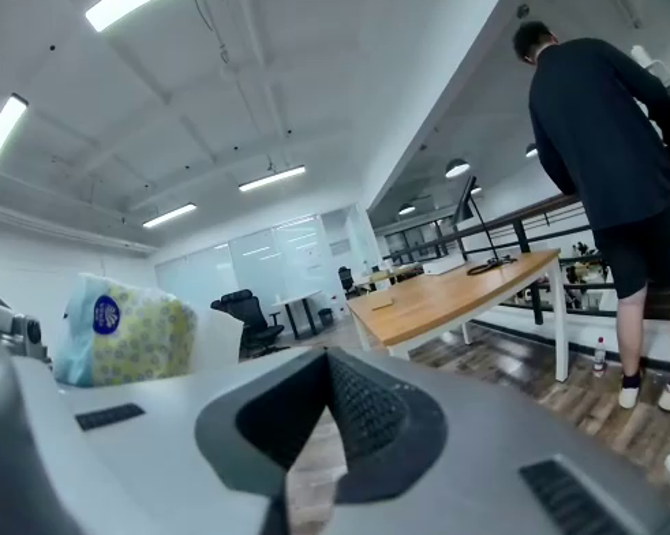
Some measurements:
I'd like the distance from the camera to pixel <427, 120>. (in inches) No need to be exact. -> It's roughly 66 inches from the lens.
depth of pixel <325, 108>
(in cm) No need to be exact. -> Its depth is about 302 centimeters.
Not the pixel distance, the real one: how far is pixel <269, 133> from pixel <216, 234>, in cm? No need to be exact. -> roughly 264 centimeters
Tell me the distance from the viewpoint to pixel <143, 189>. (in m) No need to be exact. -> Roughly 3.21 meters.
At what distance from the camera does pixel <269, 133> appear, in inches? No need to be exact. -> I'd say 127 inches.
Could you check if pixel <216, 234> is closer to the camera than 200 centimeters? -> No.
